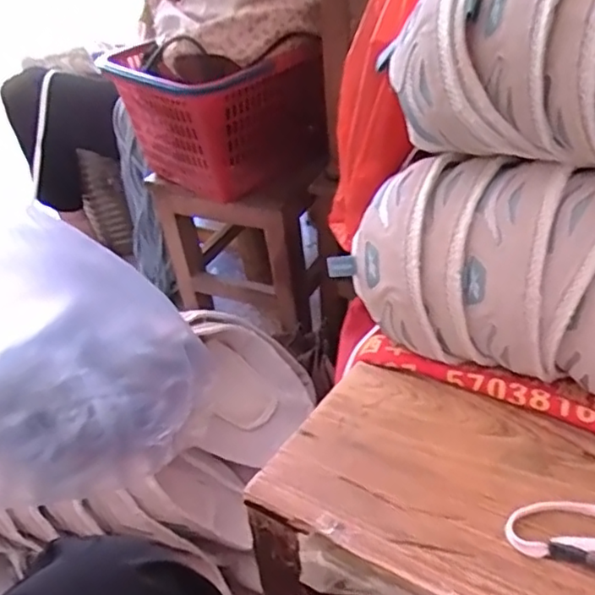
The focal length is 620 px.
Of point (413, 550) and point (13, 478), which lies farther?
point (13, 478)

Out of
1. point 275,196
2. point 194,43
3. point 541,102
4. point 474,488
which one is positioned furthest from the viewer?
point 275,196

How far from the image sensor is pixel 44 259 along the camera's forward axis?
74.0cm

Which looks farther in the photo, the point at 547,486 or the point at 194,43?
the point at 194,43

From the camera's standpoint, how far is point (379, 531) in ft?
1.28

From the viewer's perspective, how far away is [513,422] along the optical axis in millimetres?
446

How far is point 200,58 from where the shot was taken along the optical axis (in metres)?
0.75

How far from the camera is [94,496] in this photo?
0.64 meters

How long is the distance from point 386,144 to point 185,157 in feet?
1.30

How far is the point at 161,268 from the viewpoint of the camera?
125.2 cm

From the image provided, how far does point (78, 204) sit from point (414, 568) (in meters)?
1.22

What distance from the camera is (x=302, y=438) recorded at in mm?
453

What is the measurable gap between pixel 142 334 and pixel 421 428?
17.51 inches

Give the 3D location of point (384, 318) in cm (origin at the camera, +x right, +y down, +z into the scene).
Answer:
(6.8, 1.6, 48.8)

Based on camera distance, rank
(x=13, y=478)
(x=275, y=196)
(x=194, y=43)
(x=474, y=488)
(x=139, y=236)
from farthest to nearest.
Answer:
(x=139, y=236) → (x=275, y=196) → (x=194, y=43) → (x=13, y=478) → (x=474, y=488)

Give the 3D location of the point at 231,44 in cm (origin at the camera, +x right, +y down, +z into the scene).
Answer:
(-8.2, -31.3, 77.1)

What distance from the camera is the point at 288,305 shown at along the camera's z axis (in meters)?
0.93

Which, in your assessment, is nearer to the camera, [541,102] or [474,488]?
[541,102]

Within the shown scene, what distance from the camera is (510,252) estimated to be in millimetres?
407

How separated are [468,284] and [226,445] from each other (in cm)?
47.1

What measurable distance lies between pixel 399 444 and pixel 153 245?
89.6 cm

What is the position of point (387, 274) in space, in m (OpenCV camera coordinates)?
(0.067, -0.017, 0.467)

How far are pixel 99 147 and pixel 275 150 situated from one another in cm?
69.0
